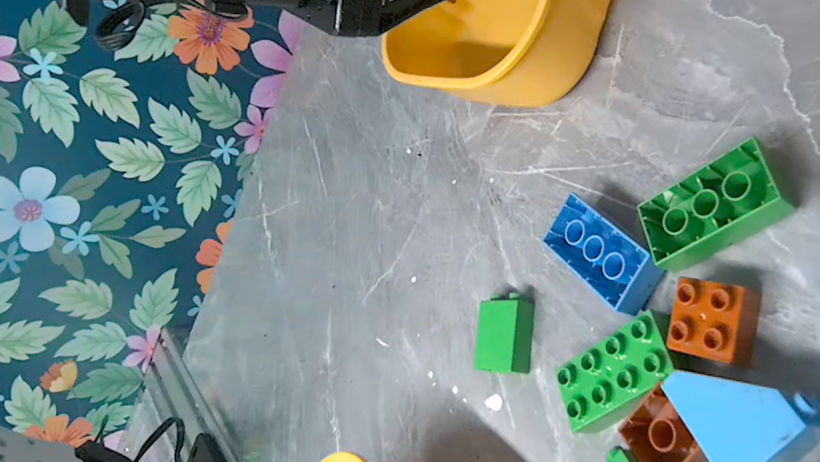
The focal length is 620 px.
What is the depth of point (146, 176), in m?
0.74
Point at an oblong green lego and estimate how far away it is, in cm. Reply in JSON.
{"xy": [615, 374], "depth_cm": 29.2}
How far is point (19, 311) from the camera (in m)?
0.69
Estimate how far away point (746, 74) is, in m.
0.31
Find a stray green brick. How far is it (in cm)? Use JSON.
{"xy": [725, 201], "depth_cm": 28.4}
